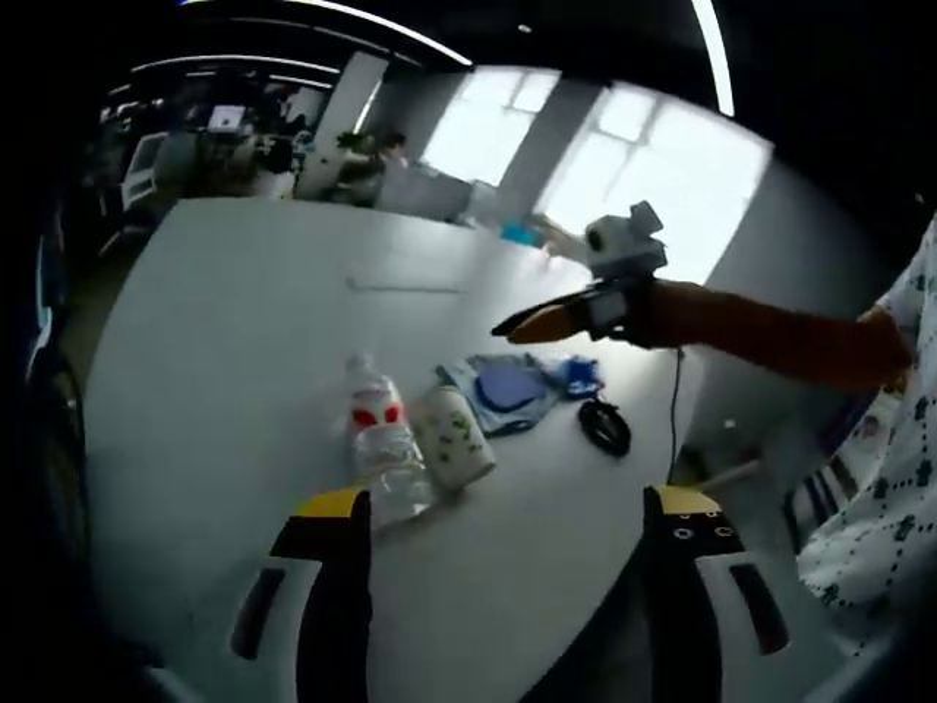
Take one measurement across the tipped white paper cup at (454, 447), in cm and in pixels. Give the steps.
Actual size ≈ 9.2 cm
Endpoints: (427, 390), (471, 483)
Apparent size = √((471 - 427)² + (483 - 390)²) = 103 px
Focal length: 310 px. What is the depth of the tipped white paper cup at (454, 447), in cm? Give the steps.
Distance = focal length × actual size / apparent size = 310 × 9.2 / 103 = 27.7 cm
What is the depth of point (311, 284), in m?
0.431
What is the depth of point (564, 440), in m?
0.420
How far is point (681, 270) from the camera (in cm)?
208.5
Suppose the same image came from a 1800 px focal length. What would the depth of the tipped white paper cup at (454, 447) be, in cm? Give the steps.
Distance = focal length × actual size / apparent size = 1800 × 9.2 / 103 = 160.8 cm
